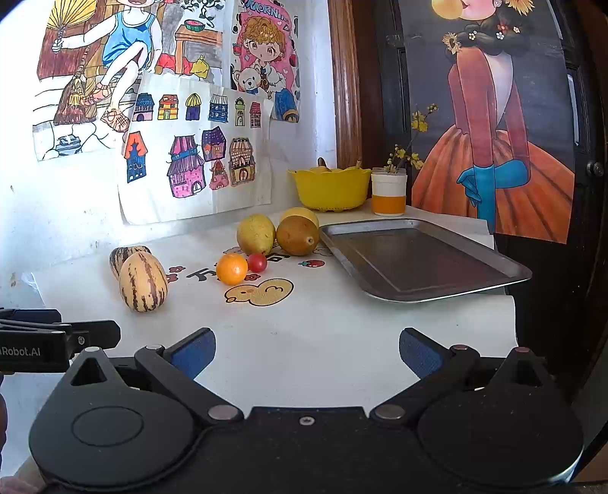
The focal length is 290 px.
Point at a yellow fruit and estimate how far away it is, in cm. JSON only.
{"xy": [256, 230], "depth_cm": 35.4}
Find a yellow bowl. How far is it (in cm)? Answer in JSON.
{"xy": [336, 189], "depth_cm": 61.1}
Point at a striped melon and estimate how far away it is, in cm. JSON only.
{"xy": [142, 280], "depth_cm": 21.6}
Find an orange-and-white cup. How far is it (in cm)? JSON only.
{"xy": [387, 186], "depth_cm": 58.1}
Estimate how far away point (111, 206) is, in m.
0.35
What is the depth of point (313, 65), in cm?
70.5
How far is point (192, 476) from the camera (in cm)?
3.6
